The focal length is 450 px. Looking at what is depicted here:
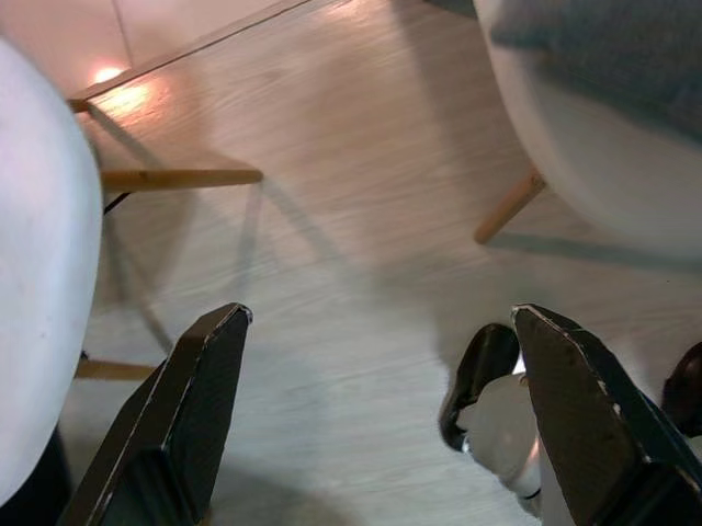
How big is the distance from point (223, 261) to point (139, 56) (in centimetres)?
35.5

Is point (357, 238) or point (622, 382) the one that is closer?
point (622, 382)

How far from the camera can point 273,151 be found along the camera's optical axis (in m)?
0.661

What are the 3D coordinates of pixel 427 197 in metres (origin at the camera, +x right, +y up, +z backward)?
(0.099, 0.088, -0.611)

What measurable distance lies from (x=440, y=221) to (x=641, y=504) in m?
0.552

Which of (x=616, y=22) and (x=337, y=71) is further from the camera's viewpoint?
(x=337, y=71)

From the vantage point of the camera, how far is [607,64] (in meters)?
0.221

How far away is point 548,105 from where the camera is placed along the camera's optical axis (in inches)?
9.86

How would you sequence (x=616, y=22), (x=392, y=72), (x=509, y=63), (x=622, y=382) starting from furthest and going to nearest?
(x=392, y=72) → (x=509, y=63) → (x=616, y=22) → (x=622, y=382)

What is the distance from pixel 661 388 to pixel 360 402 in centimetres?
39.6

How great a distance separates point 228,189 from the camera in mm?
677

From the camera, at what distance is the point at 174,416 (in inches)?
2.75

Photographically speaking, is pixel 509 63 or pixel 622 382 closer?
pixel 622 382

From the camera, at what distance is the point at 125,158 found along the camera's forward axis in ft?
2.351

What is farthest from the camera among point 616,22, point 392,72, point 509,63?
point 392,72

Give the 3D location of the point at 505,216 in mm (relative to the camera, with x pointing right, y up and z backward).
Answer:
(172, 52, -513)

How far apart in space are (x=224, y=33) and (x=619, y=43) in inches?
23.64

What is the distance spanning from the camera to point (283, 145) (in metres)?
0.658

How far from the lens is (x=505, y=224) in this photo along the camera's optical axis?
1.931 feet

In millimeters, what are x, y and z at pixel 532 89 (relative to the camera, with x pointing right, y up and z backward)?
(100, 98, -251)

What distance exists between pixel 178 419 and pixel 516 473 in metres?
0.343

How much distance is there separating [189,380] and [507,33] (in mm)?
268

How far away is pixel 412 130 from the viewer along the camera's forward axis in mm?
613
